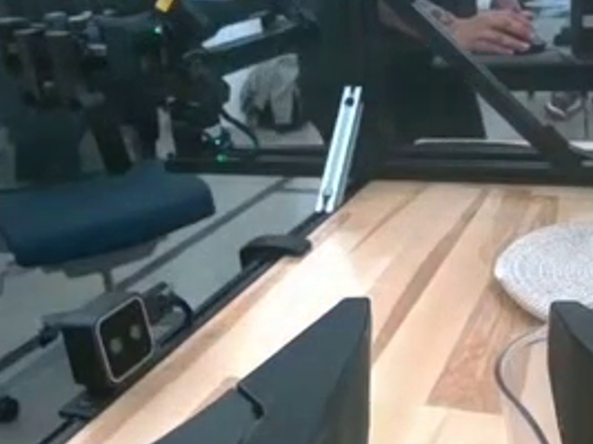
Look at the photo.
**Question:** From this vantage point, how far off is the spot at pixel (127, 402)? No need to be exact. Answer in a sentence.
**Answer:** The spot at pixel (127, 402) lies at roughly 0.5 meters from the camera.

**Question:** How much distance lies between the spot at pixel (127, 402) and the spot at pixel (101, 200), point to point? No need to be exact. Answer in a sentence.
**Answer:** The distance of the spot at pixel (127, 402) from the spot at pixel (101, 200) is about 1.5 meters.

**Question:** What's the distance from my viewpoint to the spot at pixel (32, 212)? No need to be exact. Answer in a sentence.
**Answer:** By my estimate, the spot at pixel (32, 212) is 1.9 meters from the camera.

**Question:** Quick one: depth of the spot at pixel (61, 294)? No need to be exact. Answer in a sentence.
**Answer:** From the viewpoint of this photo, the spot at pixel (61, 294) is 2.7 meters away.

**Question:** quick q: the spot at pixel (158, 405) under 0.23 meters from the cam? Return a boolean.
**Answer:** False

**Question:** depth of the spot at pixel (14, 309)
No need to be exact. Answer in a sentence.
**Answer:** Along the camera's viewing axis, the spot at pixel (14, 309) is 2.6 meters out.

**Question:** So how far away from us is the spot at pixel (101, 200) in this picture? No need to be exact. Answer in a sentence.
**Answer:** The camera is separated from the spot at pixel (101, 200) by 1.9 meters.

